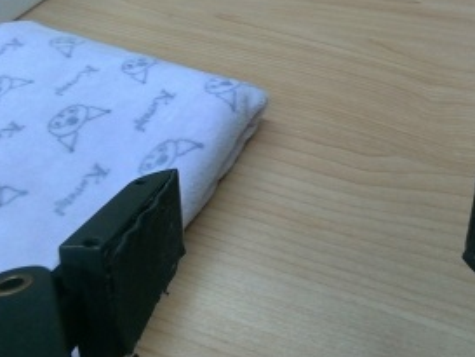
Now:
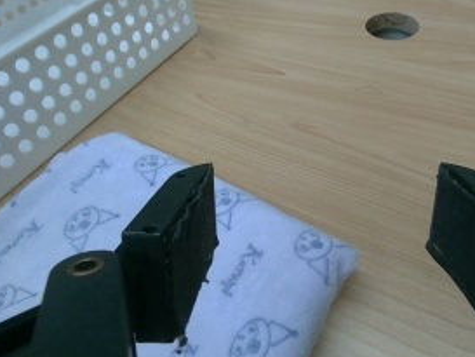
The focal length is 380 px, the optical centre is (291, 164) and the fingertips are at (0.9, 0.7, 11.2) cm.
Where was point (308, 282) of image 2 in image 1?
[215, 108]
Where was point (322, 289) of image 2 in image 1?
[229, 114]
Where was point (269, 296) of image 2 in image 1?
[178, 123]
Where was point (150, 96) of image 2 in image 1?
[72, 0]
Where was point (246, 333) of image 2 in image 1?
[156, 153]
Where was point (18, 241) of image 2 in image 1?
out of view
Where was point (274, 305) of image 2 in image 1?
[182, 127]
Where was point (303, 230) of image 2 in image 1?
[214, 76]
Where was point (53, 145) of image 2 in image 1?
out of view
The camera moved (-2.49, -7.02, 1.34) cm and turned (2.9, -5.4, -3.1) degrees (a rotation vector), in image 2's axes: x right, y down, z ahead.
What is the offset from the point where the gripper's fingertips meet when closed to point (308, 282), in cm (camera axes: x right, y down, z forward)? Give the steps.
Match in image 1: (215, 108)
Lens distortion: small
With the camera's turn undone = (215, 108) rotated by (-2.9, 5.4, 3.1) degrees = (255, 125)
Disparity in y = 125 − 282 = -157 px
Pixels from centre = 125 − 164 = -39 px
Depth = (focal length × move down − pixels from centre × move ahead) ÷ disparity = (380 × (-7.02) − (-39) × 1.34) ÷ (-157) = (-2667.6 − (-52.26)) ÷ (-157) = -2615.34 ÷ (-157) = 16.7 cm
Right of the camera = (x − centre x) × depth ÷ focal length = (308 − 291) × 16.7 ÷ 380 = 0.7 cm
Down from the camera = (y − centre y) × depth ÷ focal length = (282 − 164) × 16.7 ÷ 380 = 5.2 cm
Offset = (right, down, depth) − fingertips = (0.7, 5.2, 16.7) − (0.9, 0.7, 11.2) = (-0.2, 4.5, 5.5) cm
If I closed now, would that point be between the fingertips? no
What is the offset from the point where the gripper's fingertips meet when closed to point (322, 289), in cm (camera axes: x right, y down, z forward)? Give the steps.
Match in image 1: (229, 114)
Lens distortion: small
With the camera's turn undone = (229, 114) rotated by (-2.9, 5.4, 3.1) degrees = (268, 132)
Disparity in y = 132 − 289 = -157 px
Pixels from centre = 132 − 164 = -32 px
Depth = (focal length × move down − pixels from centre × move ahead) ÷ disparity = (380 × (-7.02) − (-32) × 1.34) ÷ (-157) = (-2667.6 − (-42.88)) ÷ (-157) = -2624.72 ÷ (-157) = 16.7 cm
Right of the camera = (x − centre x) × depth ÷ focal length = (322 − 291) × 16.7 ÷ 380 = 1.4 cm
Down from the camera = (y − centre y) × depth ÷ focal length = (289 − 164) × 16.7 ÷ 380 = 5.5 cm
Offset = (right, down, depth) − fingertips = (1.4, 5.5, 16.7) − (0.9, 0.7, 11.2) = (0.5, 4.8, 5.5) cm
If I closed now, would that point be between the fingertips? no
